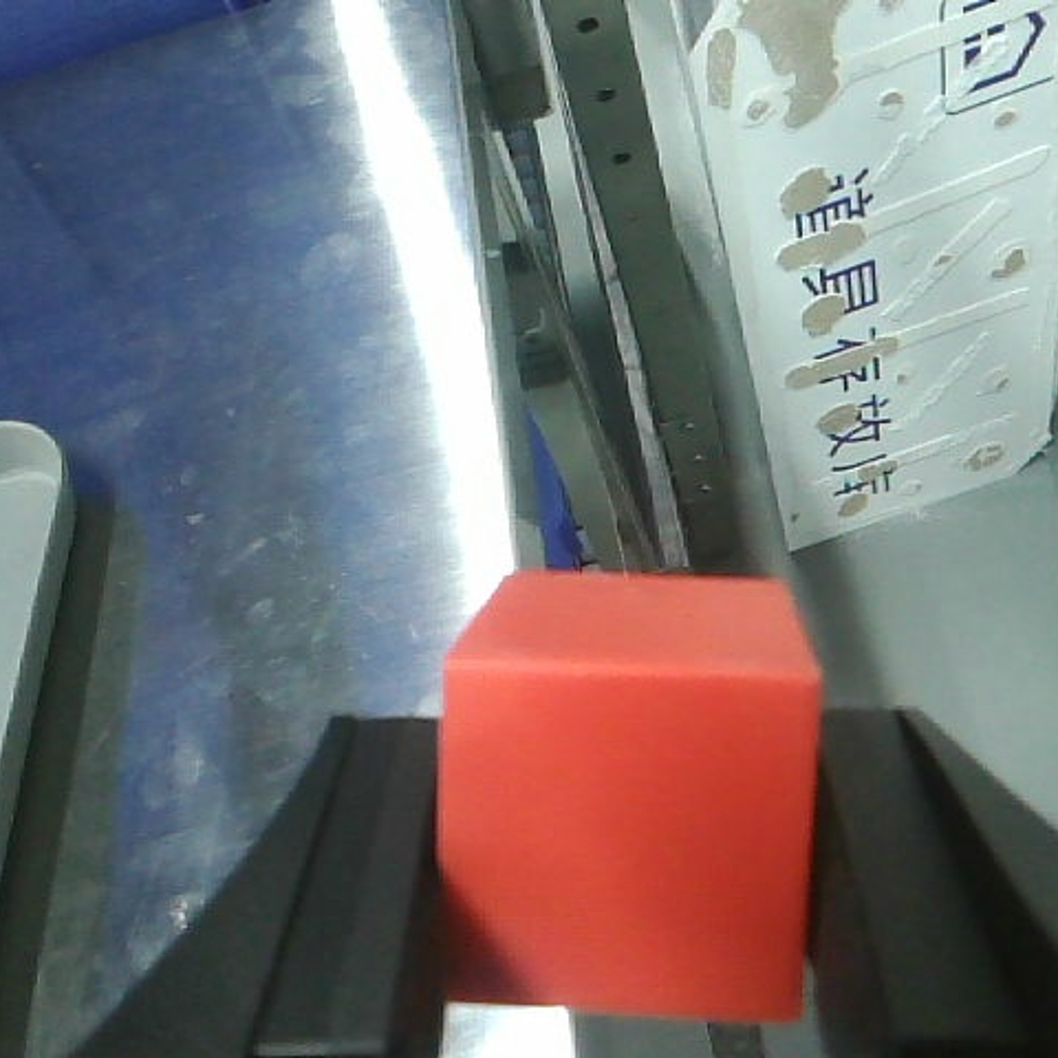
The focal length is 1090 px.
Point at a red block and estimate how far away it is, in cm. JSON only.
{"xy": [631, 717], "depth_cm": 9.1}
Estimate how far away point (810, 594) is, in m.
1.217
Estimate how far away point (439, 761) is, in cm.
9.3
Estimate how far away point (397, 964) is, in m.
0.078
